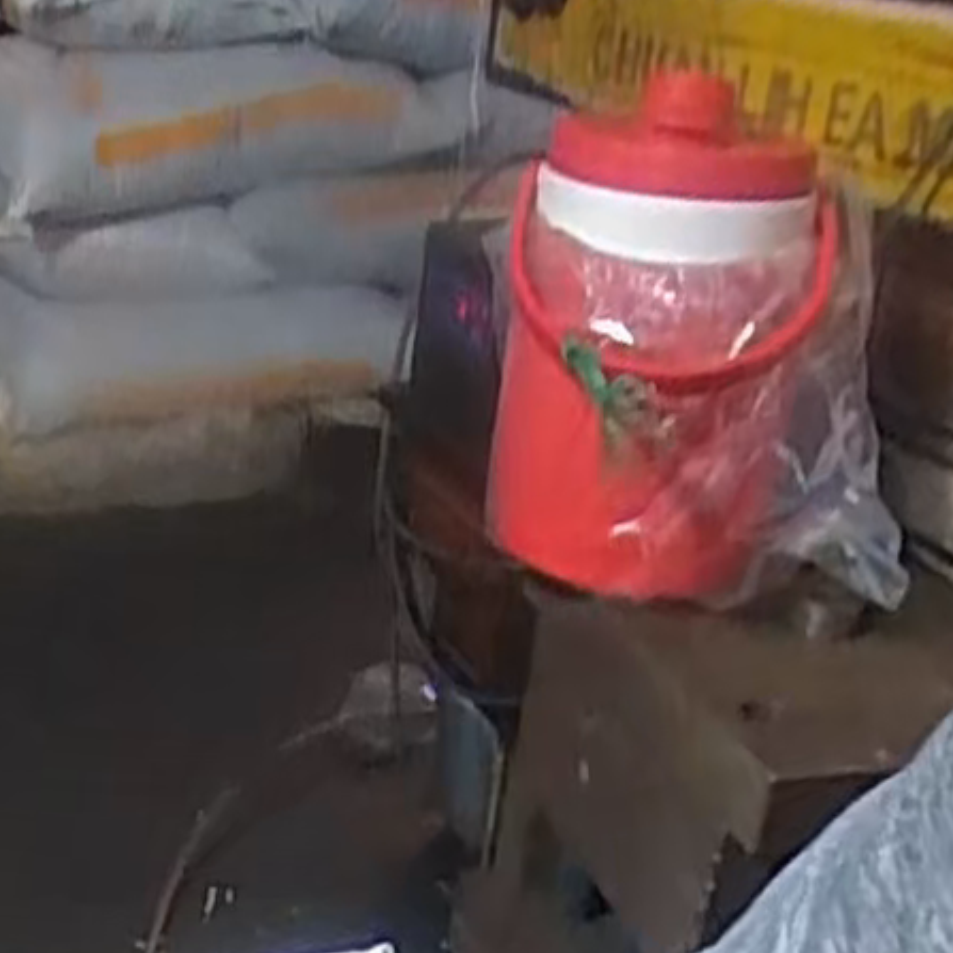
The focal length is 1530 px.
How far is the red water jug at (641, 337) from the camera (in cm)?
64.1
